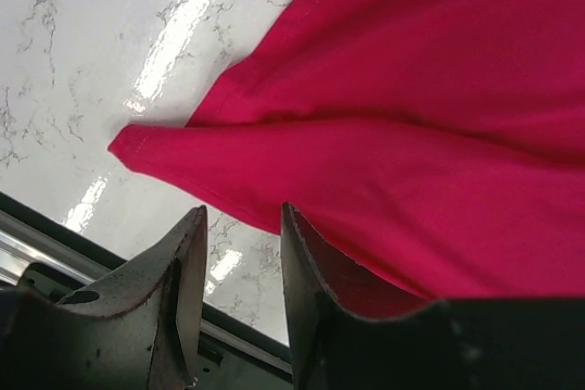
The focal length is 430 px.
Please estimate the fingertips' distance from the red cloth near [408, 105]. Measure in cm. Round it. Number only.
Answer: 17
